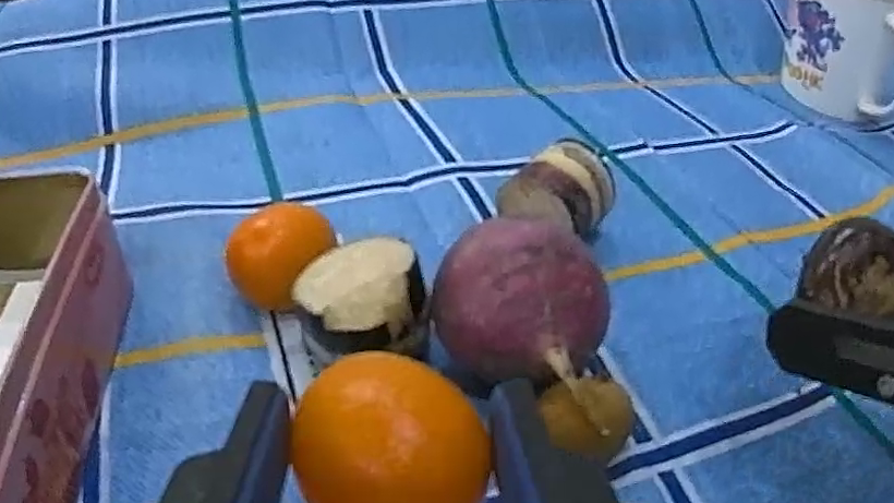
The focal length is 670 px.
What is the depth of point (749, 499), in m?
0.15
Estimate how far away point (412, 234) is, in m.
0.26
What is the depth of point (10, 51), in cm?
33.7
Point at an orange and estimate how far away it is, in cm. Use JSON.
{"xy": [393, 453], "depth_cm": 10.7}
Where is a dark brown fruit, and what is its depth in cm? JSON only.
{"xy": [858, 266], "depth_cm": 13.6}
